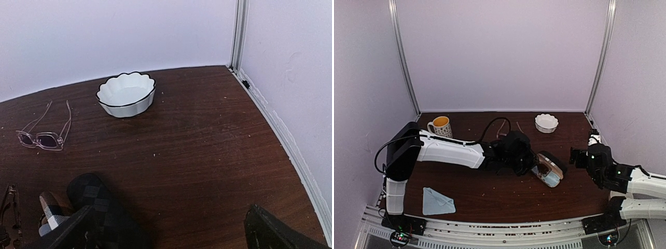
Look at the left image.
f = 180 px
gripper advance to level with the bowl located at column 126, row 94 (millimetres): 358
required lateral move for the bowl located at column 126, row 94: left
